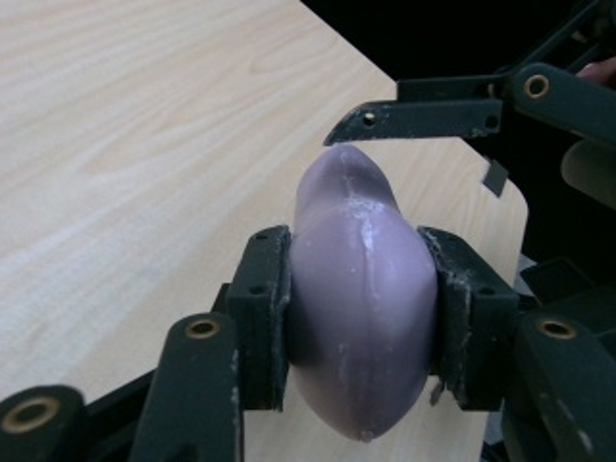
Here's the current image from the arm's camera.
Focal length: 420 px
- pixel x=37, y=37 distance to camera: 0.24 m
- farther target (pixel x=534, y=320, pixel x=501, y=185): Pixel x=501, y=185
- pixel x=145, y=272 vs pixel x=272, y=397 closest: Pixel x=272, y=397
- distance between pixel x=534, y=320 and pixel x=382, y=395: 0.03 m
- closer one (pixel x=382, y=395, pixel x=237, y=126): Pixel x=382, y=395
- pixel x=501, y=185 to pixel x=37, y=37 dist: 0.38 m
